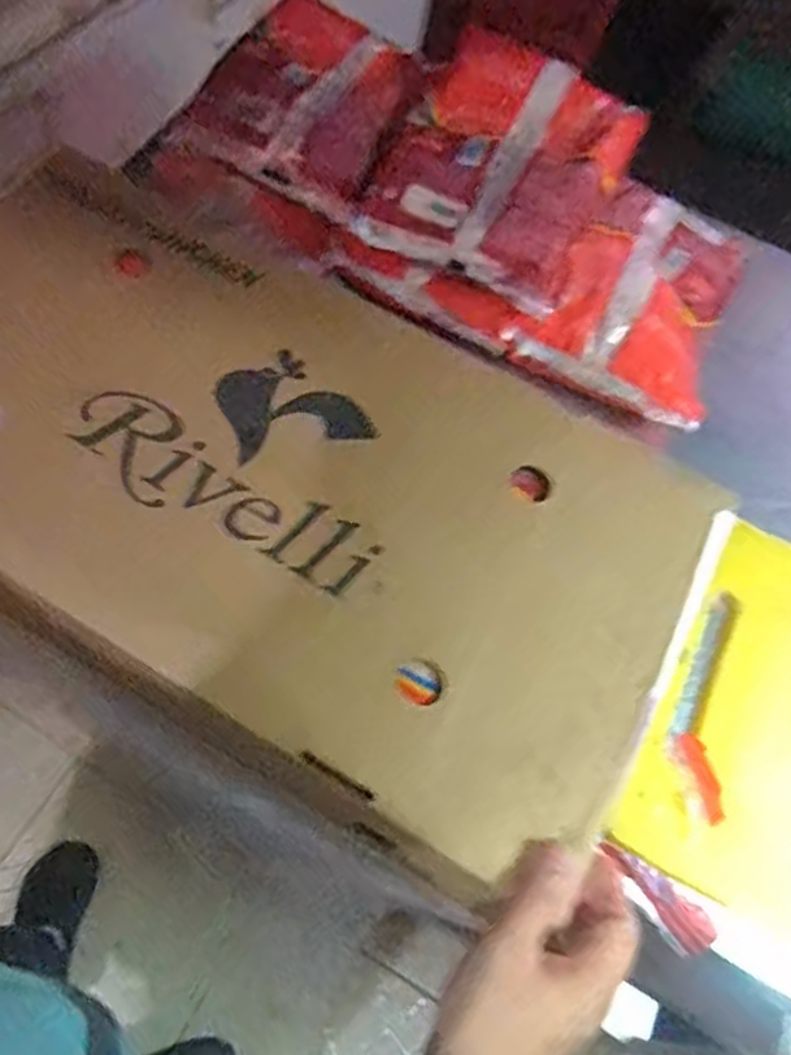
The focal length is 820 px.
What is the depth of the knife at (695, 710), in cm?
60.7
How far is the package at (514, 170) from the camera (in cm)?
73.2
